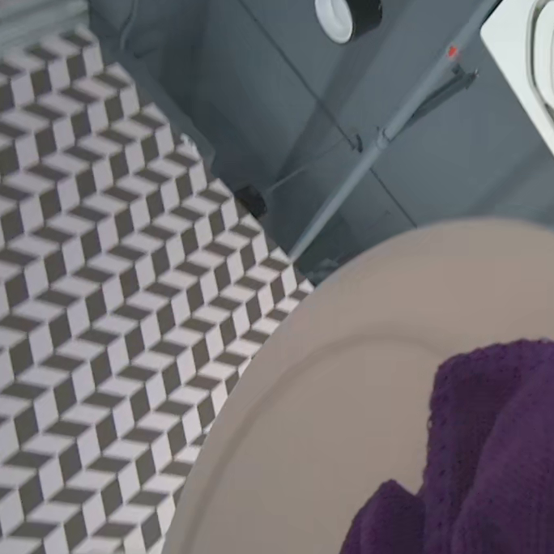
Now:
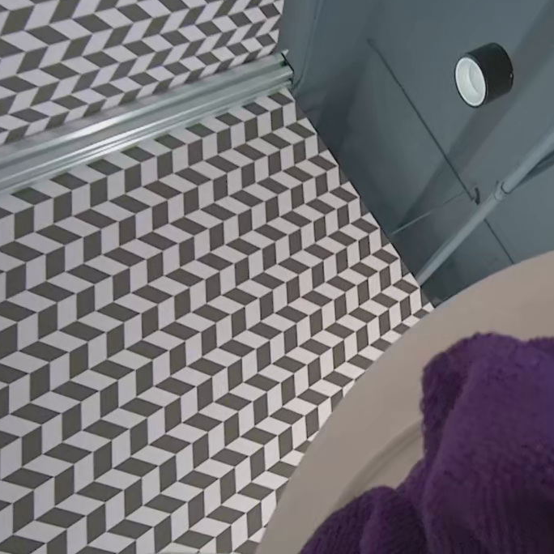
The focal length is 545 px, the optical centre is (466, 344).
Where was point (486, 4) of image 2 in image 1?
out of view
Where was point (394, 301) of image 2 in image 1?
[262, 283]
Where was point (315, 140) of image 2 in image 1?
[134, 93]
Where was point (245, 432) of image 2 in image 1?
[93, 465]
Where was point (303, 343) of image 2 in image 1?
[157, 346]
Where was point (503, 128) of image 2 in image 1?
[378, 67]
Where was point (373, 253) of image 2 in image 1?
[229, 228]
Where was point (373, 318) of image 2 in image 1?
[243, 306]
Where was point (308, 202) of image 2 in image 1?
[140, 172]
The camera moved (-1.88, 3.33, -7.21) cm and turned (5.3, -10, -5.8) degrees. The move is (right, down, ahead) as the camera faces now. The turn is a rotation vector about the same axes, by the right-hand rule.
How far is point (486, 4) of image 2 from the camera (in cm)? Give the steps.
In image 1: out of view, so can't triangulate
Depth by eye ≈ 168.7 cm
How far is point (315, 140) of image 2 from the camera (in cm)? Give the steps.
In image 1: (134, 93)
Lens distortion: small, but non-square pixels can throw off triangulation
Depth by eye ≈ 78.9 cm
